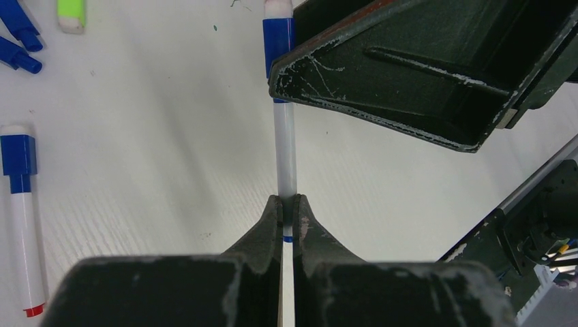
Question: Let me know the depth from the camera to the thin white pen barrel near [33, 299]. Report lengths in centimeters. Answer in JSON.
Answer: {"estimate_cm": 17.1}

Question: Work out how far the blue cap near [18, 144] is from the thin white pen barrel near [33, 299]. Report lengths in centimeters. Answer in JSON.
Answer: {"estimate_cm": 9.1}

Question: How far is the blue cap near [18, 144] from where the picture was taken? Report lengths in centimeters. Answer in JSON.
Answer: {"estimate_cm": 17.2}

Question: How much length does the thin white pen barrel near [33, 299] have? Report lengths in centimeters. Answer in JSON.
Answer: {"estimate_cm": 6.7}

